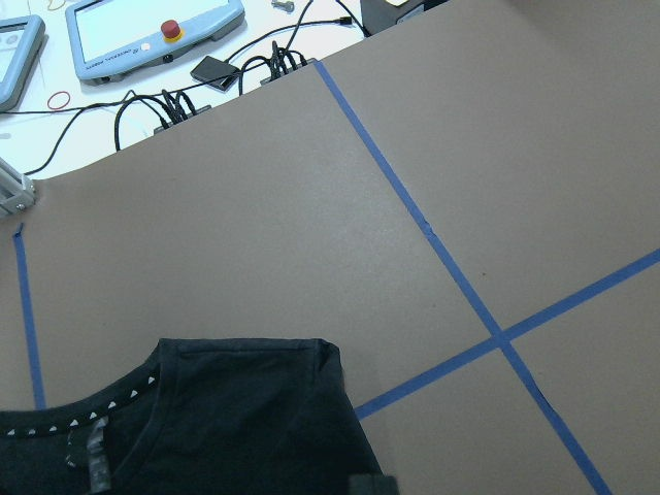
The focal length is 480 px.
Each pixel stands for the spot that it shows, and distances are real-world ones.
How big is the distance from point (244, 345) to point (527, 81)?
1.364 ft

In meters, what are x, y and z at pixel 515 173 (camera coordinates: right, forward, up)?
(0.184, 0.479, 0.072)

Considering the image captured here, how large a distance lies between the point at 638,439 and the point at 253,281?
1.131ft

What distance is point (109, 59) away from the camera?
784 millimetres

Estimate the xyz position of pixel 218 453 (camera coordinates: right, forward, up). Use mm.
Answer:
(-93, 393, -171)

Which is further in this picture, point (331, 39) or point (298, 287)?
point (331, 39)

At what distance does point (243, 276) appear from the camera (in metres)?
0.47

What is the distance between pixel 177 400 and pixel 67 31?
2.629 feet

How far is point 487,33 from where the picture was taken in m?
0.58

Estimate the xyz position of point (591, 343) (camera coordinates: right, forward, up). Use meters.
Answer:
(0.214, 0.392, -0.081)

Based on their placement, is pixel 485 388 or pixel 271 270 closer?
pixel 485 388

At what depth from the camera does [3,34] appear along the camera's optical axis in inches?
33.99

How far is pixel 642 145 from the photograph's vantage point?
0.47m

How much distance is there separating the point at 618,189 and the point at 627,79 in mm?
146

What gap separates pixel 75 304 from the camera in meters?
0.48

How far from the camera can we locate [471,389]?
1.278 ft

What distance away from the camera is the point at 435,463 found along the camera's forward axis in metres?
0.37

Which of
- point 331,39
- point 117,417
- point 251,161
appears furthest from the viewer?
point 331,39

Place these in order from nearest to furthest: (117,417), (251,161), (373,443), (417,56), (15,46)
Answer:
(373,443), (117,417), (251,161), (417,56), (15,46)

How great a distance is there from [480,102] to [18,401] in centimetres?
55.5

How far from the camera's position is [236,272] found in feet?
1.56

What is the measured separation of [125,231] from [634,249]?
0.50 metres
